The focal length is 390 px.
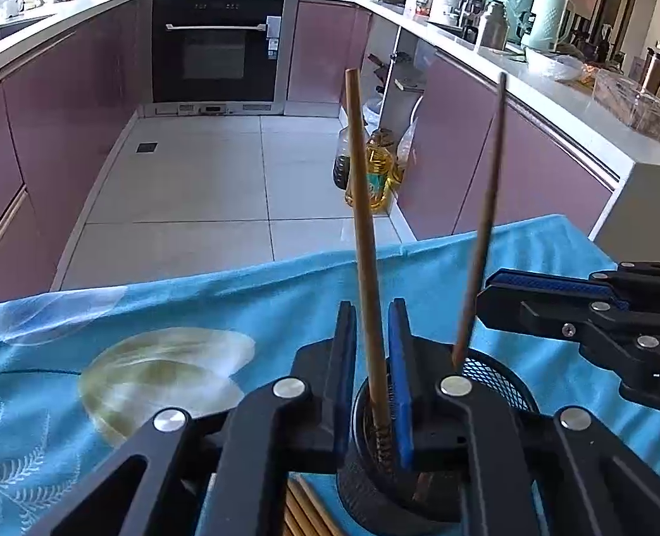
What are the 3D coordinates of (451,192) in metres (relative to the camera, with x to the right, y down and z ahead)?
(0.361, -0.220, 1.105)

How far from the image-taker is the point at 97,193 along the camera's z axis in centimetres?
151.5

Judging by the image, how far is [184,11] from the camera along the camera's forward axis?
1685 mm

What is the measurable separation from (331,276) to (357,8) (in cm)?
206.8

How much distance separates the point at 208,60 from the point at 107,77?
2.237 ft

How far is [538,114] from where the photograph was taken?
2.242ft

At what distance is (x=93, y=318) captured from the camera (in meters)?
0.278

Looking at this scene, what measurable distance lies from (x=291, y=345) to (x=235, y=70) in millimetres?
2147

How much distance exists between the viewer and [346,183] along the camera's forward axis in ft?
5.636

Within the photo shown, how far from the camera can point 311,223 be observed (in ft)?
5.203

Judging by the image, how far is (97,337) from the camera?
0.893 feet

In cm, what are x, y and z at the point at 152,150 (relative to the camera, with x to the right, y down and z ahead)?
(-94.4, -58.1, 182.9)

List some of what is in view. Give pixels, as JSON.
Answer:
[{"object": "lighter brown chopstick", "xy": [364, 249]}, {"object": "darker brown chopstick", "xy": [484, 221]}, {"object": "black mesh holder", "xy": [500, 378]}]

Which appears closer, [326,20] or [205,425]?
[205,425]

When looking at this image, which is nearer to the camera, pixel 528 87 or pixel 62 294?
pixel 62 294

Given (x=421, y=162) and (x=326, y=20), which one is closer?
(x=421, y=162)

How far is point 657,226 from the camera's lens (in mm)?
614

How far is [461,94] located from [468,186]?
0.872ft
